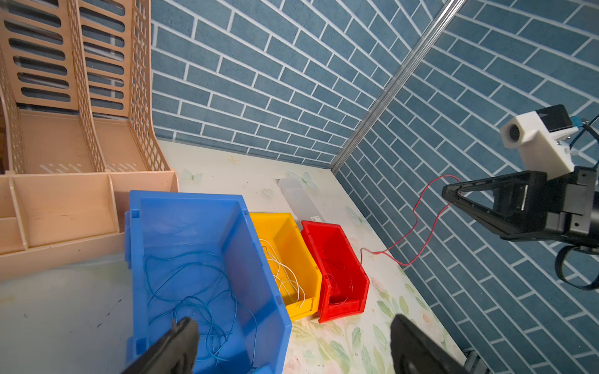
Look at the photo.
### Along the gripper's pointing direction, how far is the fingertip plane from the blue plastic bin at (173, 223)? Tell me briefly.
20.2 centimetres ahead.

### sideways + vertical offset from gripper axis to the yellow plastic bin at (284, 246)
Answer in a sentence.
Shift 1.8 centimetres left and 19.1 centimetres down.

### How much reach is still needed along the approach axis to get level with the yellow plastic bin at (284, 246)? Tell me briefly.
28.9 centimetres along the approach axis.

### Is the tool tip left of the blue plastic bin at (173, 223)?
no

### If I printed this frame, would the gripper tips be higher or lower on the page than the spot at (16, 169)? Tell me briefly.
The gripper tips are lower in the frame.

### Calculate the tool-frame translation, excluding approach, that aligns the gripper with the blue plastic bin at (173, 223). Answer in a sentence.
You'd move 17.7 centimetres left and 8.2 centimetres down.

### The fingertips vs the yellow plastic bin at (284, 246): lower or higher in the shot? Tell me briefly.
In the shot, the fingertips appear lower than the yellow plastic bin at (284, 246).

